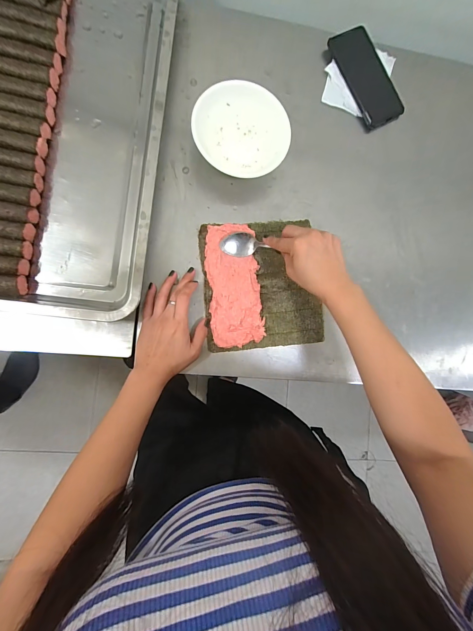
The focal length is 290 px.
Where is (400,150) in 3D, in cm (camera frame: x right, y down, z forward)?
(29.3, -29.4, 52.1)

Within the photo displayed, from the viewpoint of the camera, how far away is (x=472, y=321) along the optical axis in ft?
1.689

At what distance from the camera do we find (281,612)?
0.139 m

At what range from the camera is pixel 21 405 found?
109.1cm

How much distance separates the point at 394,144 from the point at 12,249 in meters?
0.635

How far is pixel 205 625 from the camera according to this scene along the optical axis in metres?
0.137

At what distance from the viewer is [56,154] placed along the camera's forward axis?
0.436 metres

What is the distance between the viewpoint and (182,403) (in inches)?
24.89

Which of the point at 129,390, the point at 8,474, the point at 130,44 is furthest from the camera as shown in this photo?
the point at 8,474

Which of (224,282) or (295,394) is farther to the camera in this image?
(295,394)

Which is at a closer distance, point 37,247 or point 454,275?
point 37,247

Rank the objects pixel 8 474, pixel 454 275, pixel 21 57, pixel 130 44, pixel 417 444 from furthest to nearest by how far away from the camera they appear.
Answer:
1. pixel 8 474
2. pixel 454 275
3. pixel 130 44
4. pixel 21 57
5. pixel 417 444

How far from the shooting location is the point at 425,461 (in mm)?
280

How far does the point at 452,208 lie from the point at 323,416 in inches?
37.17

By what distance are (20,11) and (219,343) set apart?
1.788ft

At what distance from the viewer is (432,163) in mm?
527

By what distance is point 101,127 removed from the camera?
447 mm

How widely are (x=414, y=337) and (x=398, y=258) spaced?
13.8 centimetres

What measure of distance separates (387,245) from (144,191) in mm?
402

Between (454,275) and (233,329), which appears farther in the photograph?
(454,275)

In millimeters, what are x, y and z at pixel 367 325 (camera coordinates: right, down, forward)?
(152, 12, 338)

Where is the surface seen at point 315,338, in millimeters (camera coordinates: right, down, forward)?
(128, 37, 471)

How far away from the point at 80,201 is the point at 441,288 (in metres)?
0.606
